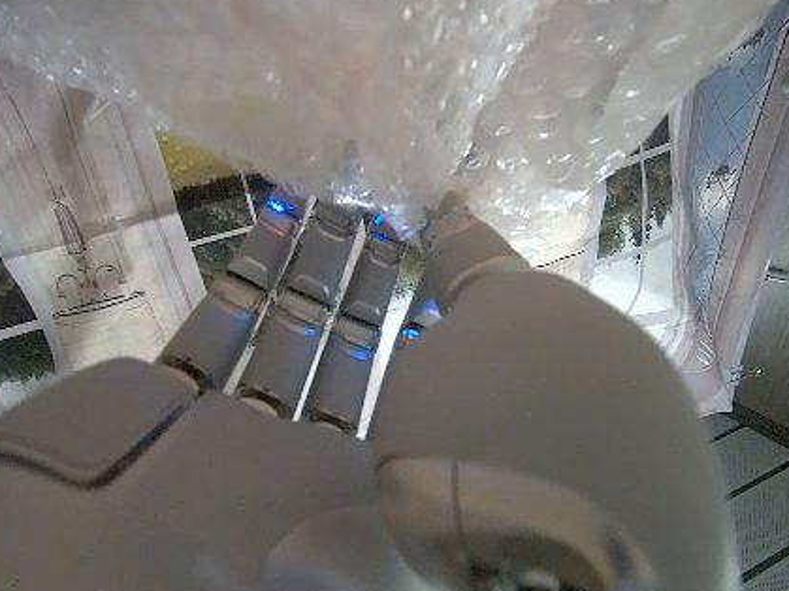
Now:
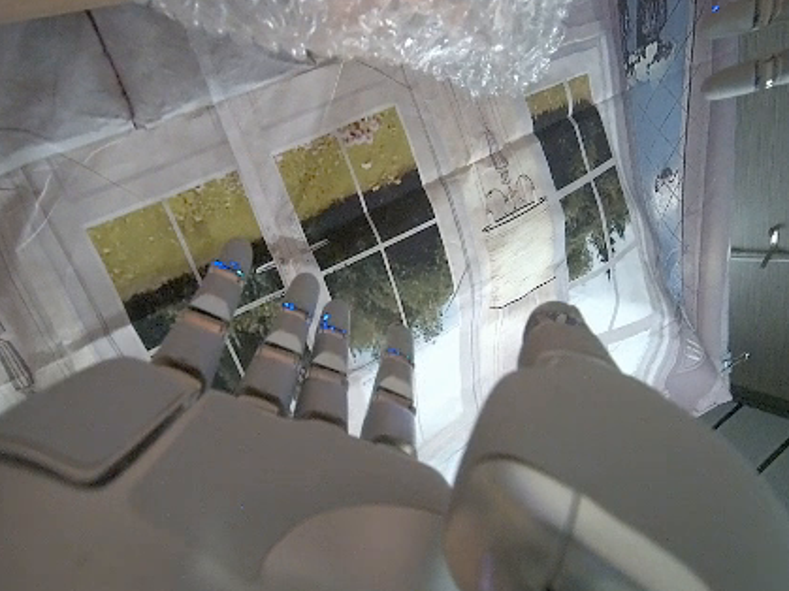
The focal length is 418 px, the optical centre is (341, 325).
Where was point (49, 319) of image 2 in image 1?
[106, 193]
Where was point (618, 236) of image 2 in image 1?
[656, 223]
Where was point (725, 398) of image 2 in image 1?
[726, 408]
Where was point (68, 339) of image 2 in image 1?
[121, 215]
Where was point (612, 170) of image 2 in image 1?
[666, 155]
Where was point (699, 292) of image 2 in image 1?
[726, 299]
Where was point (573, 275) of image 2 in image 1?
[601, 253]
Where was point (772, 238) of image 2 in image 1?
out of view
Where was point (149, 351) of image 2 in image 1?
[191, 242]
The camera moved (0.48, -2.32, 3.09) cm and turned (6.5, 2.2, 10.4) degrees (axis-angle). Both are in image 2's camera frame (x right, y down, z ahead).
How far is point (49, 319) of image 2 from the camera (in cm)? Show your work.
Match in image 1: (106, 193)
Lens distortion: small, but non-square pixels can throw off triangulation
Depth by eye ≈ 38.8 cm
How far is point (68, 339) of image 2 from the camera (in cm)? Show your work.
Match in image 1: (121, 215)
Lens distortion: small, but non-square pixels can throw off triangulation
Depth by eye ≈ 39.4 cm
